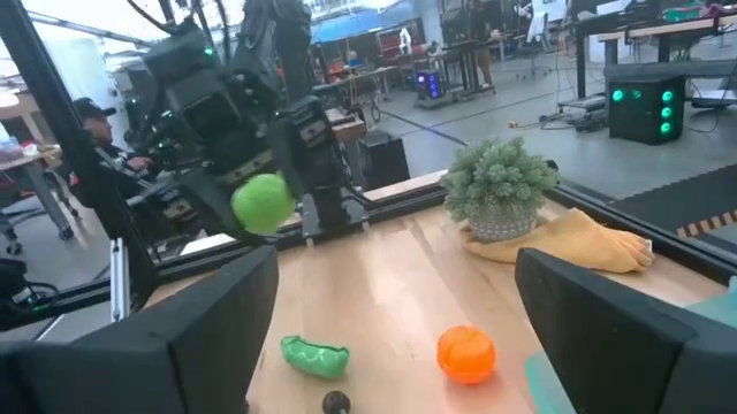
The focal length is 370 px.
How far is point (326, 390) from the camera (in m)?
0.369
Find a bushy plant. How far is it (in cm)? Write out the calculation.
Location: (498, 178)
Edge pixels: (441, 183), (555, 172)
Size in pixels = √((555 − 441)² + (183 − 172)²) = 115 px
Actual size ≈ 14.5 cm
Distance = focal length × actual size / size in pixels = 370 × 14.5 / 115 = 46.7 cm
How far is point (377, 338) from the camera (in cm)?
42.0
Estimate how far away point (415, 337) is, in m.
0.408
